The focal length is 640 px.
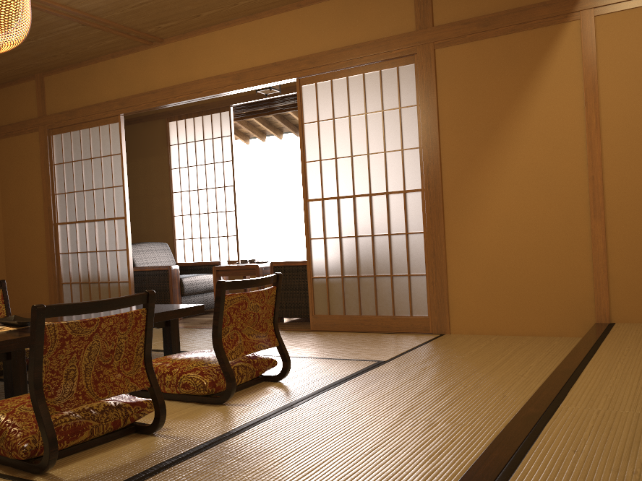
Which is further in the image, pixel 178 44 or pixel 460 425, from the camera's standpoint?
pixel 178 44

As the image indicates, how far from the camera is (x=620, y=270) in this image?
12.6 feet

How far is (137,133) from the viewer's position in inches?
317

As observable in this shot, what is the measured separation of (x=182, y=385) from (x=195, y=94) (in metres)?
3.19

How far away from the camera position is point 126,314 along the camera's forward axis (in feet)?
7.49

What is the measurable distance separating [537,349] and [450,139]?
1.51m

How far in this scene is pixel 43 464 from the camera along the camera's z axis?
6.60 ft

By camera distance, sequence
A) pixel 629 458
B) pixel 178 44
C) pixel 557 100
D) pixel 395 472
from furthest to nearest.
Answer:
pixel 178 44 → pixel 557 100 → pixel 395 472 → pixel 629 458

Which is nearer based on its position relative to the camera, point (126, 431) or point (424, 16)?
point (126, 431)

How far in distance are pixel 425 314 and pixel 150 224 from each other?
11.7 feet

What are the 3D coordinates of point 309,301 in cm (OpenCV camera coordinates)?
(-9, 47, 493)

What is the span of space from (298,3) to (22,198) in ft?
11.9

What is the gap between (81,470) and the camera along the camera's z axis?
2054mm

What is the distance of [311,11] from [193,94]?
49.7 inches

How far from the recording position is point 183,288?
6.17 meters

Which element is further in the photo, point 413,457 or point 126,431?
point 126,431

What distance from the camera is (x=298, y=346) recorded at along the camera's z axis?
4221 millimetres

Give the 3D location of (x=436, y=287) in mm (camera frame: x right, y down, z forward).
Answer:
(790, 320, 4391)

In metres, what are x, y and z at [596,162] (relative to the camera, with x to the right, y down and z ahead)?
(1.66, -0.47, 3.87)

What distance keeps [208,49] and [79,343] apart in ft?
12.2

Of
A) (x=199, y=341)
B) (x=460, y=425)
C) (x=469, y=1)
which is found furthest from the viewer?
(x=199, y=341)

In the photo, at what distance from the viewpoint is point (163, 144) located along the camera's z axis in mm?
7844

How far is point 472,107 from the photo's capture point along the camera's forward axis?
424 cm
